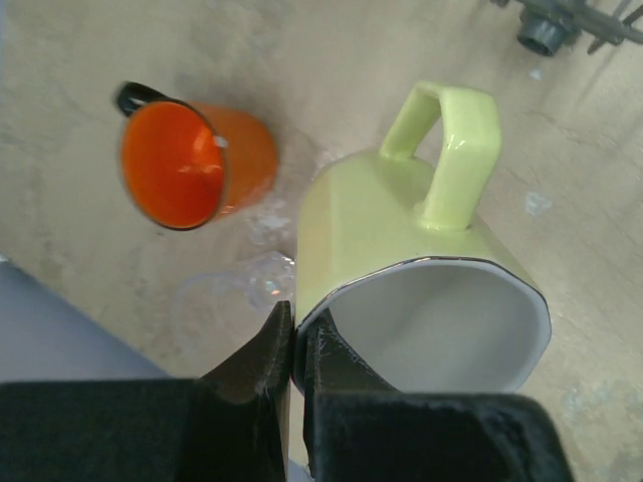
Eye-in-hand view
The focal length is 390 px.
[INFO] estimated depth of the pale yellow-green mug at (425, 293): 16.8 centimeters
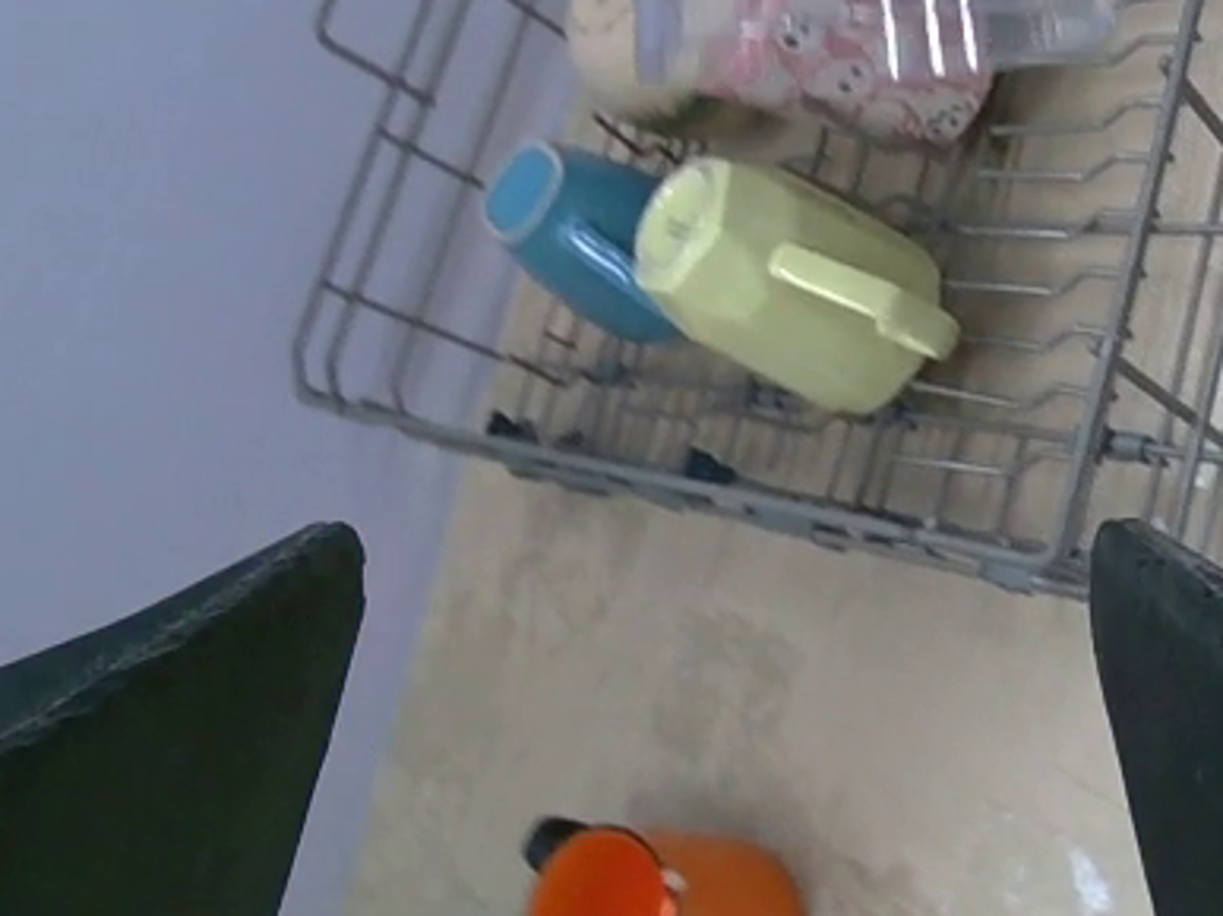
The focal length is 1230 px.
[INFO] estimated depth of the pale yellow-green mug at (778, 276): 47.0 centimeters
